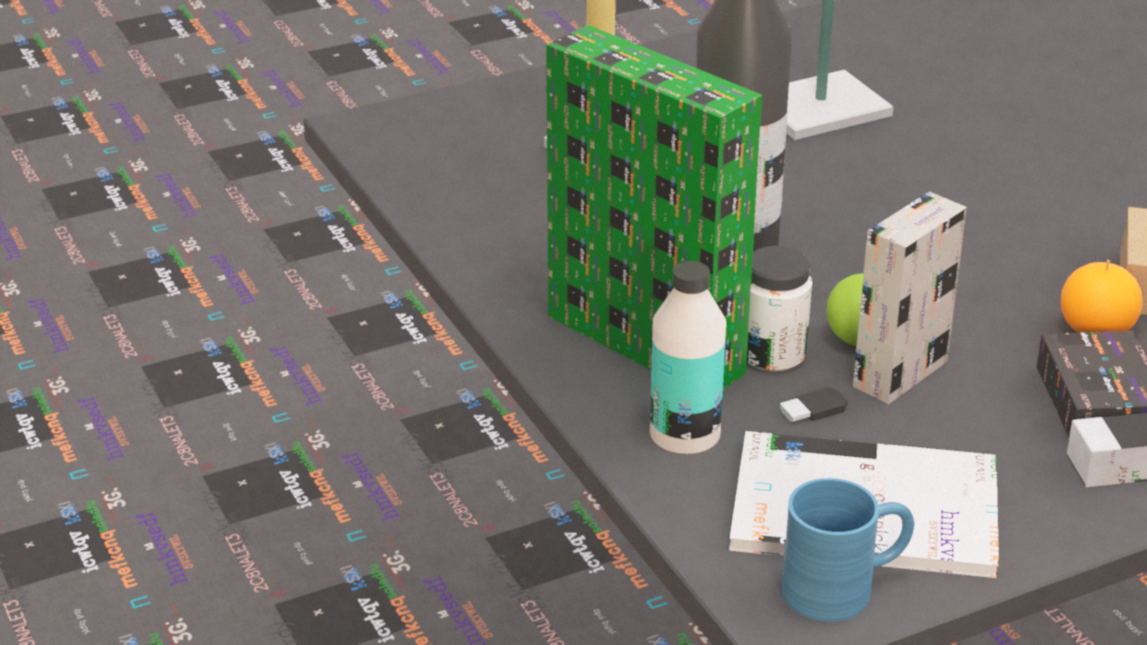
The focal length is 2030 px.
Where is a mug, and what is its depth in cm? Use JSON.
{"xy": [836, 559], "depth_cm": 151.1}
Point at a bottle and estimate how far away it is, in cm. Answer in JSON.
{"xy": [687, 364], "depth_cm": 166.8}
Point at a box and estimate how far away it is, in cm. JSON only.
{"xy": [1093, 374], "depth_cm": 175.2}
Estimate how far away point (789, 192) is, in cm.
208.6
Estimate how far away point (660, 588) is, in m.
2.66
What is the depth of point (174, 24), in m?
4.08
